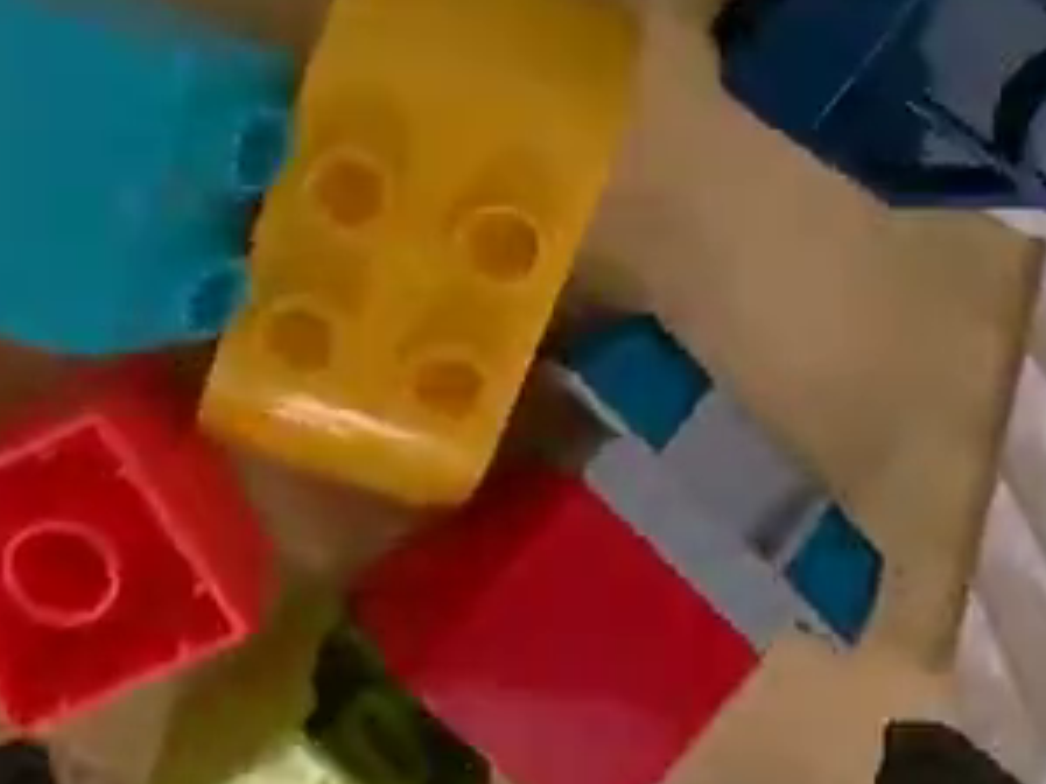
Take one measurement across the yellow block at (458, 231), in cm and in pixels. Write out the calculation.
Real size ~ 3.1 cm
Endpoints: (284, 173), (569, 268)
Size in the image = sqrt((569 - 284)**2 + (268 - 173)**2) = 300 px
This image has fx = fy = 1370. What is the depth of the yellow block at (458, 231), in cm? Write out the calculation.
Depth = focal length * real size / size in the image = 1370 * 3.1 / 300 = 14.2 cm
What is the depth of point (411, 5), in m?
0.14
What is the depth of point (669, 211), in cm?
15.8
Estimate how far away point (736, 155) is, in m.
0.16
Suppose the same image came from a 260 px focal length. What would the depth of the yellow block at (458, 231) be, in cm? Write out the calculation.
Depth = focal length * real size / size in the image = 260 * 3.1 / 300 = 2.7 cm
